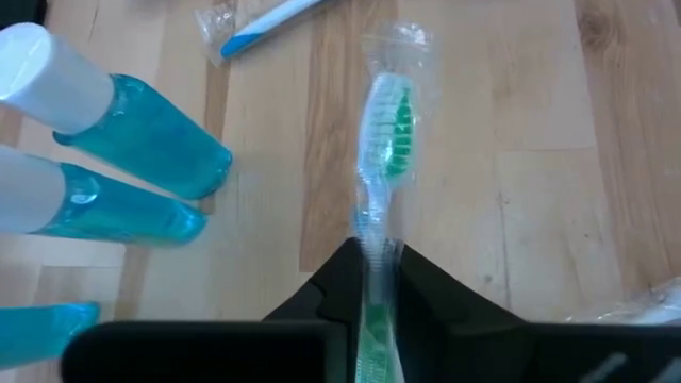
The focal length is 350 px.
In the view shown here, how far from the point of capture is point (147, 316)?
0.158m

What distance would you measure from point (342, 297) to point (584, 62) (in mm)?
172

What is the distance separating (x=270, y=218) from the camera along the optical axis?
162mm

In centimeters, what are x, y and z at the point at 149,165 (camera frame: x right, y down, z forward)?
(-7.1, -1.0, 12.8)

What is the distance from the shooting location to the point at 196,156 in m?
0.146

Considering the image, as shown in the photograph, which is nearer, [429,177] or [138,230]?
[138,230]

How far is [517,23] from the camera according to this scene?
17.2 cm

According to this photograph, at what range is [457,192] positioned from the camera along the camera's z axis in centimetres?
15.5

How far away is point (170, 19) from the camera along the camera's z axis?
19.8 centimetres

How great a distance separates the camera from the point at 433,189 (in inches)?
6.17

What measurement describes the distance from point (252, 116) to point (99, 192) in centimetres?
8.5

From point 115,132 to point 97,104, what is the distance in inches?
0.42

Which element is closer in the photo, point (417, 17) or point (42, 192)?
point (42, 192)

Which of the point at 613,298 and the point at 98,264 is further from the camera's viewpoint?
the point at 98,264

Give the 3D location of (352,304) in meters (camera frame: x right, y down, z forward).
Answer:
(0.002, 0.021, 0.065)

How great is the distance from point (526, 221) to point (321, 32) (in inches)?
5.45

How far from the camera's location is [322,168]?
16.5cm
